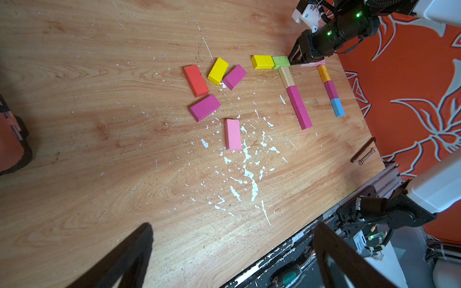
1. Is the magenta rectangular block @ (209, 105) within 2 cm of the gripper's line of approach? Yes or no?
No.
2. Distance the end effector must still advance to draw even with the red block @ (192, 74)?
28.8 cm.
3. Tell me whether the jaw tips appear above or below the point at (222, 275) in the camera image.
Above.
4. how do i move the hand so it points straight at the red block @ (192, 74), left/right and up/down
8.1 cm to the left and 5.0 cm up.
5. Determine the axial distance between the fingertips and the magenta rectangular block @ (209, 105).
25.9 cm.
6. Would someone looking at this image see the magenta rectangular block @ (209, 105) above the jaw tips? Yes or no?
Yes.
